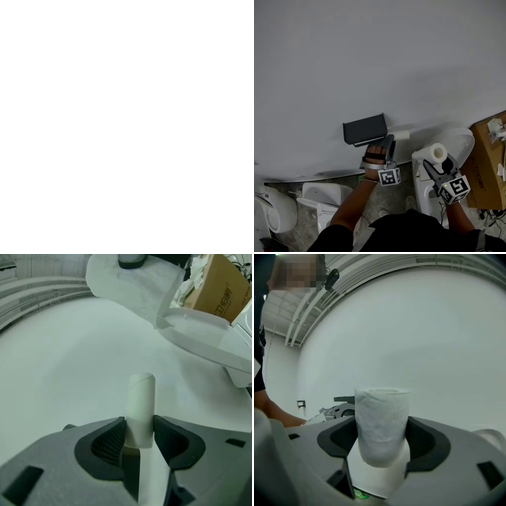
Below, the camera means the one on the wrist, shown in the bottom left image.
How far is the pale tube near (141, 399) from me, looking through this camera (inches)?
It's about 4.5 inches away.
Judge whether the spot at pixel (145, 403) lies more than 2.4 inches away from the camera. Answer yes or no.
yes
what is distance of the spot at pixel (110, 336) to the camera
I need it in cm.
That's 36.9 centimeters.
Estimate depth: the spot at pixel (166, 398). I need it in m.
Estimated at 0.214 meters.
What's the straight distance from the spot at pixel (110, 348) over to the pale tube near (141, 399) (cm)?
I get 25.9 centimeters.
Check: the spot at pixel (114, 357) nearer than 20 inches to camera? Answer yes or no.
yes
